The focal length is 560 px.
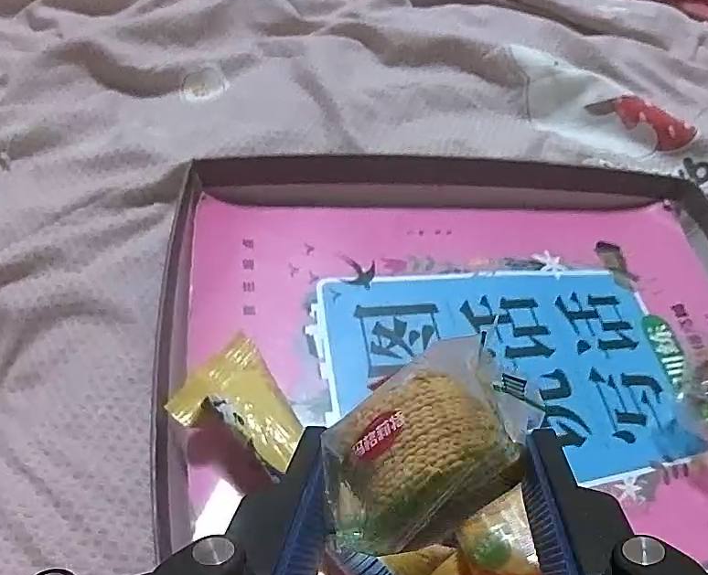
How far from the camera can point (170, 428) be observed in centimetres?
18.5

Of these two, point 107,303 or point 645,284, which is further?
point 645,284

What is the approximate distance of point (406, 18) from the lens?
421mm

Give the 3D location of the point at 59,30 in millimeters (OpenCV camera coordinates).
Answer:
(-239, -200, 371)

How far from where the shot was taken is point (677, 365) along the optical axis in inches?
9.70

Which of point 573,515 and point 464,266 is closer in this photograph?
point 573,515

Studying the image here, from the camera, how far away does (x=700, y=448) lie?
21.4 cm

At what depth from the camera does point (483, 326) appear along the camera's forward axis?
25.0 cm

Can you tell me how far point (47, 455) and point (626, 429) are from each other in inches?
9.39

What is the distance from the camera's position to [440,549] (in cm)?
16.7

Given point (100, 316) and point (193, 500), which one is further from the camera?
point (100, 316)

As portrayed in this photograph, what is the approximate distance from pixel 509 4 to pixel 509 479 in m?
0.50

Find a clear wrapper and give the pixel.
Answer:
(429, 450)

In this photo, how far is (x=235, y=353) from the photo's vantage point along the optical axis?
0.638 feet

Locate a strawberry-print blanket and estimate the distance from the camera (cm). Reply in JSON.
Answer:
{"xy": [35, 83], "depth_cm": 31.2}

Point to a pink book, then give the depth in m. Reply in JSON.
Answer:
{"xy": [262, 267], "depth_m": 0.258}

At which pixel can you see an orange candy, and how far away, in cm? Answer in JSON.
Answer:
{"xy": [498, 564], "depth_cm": 15.7}

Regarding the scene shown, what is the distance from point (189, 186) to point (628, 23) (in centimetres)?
47.5

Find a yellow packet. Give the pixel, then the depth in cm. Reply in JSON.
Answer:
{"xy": [241, 403], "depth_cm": 17.8}

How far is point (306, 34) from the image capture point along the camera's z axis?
1.344 ft

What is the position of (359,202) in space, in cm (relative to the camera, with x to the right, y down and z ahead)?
(0.3, -4.4, 29.3)

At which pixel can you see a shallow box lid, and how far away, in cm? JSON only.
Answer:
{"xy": [663, 268], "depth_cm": 29.0}

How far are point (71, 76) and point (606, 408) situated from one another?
37.2 cm
